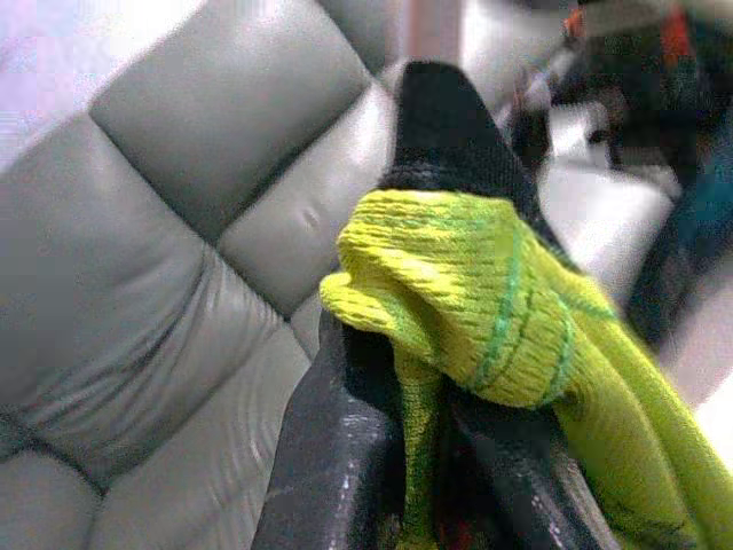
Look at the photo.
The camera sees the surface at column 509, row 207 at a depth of 0.07 meters.
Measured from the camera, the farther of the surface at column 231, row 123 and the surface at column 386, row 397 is the surface at column 231, row 123.
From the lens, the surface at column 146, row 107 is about 0.94 meters away.
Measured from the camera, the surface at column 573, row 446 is 0.07 meters away.
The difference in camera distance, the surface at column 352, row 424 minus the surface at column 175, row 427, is -0.87 meters.
